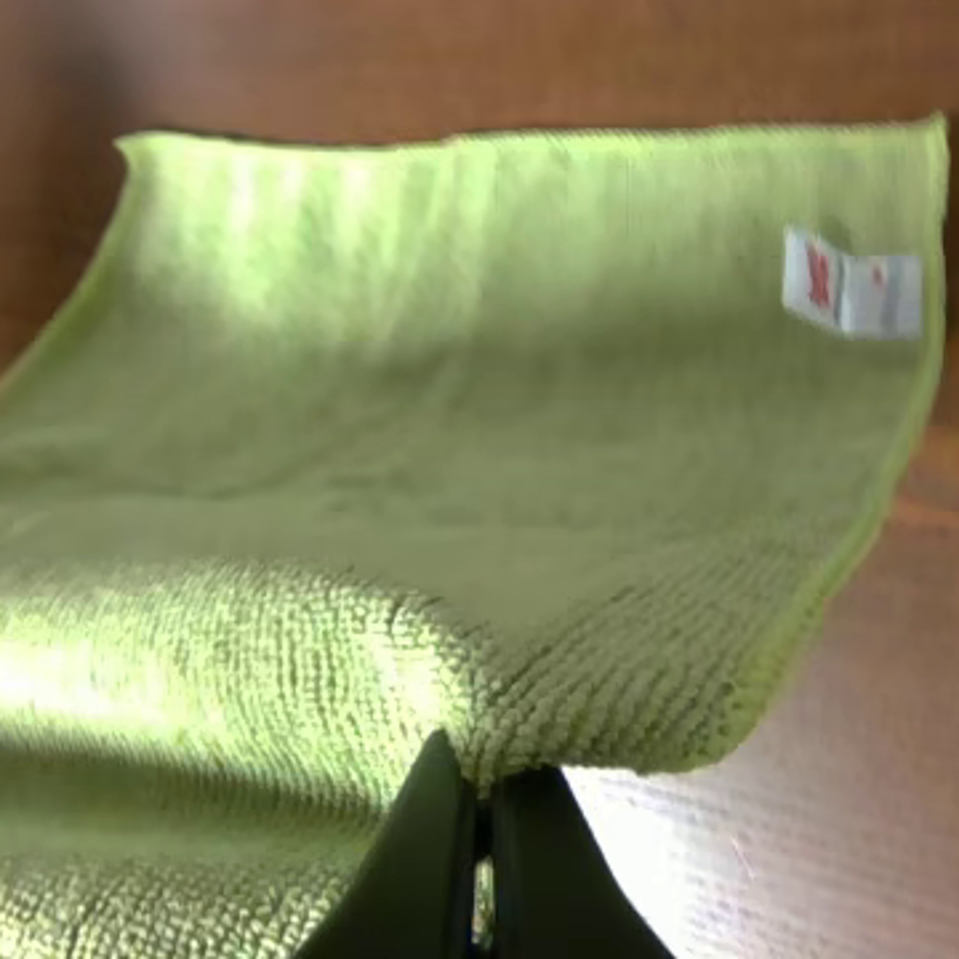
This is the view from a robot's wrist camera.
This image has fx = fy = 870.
The true length of the white tag @ (851,294), not its pixel size, is 3.4 cm.
The estimated width of the white tag @ (851,294) is 2.0 cm.
Of the two, the cloth and the white tag @ (851,294), the one nearest the camera is the white tag.
The direct distance between the cloth @ (424,464) and the white tag @ (851,294) works out to 12.5 cm.
